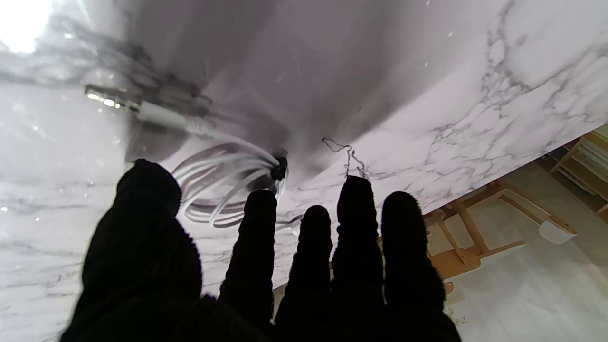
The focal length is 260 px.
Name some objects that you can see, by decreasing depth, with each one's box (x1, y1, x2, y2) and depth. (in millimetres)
wooden chair: [424, 179, 576, 280]; 583 mm
wooden bookshelf: [549, 131, 608, 214]; 533 mm
white audio cable: [86, 86, 287, 228]; 121 mm

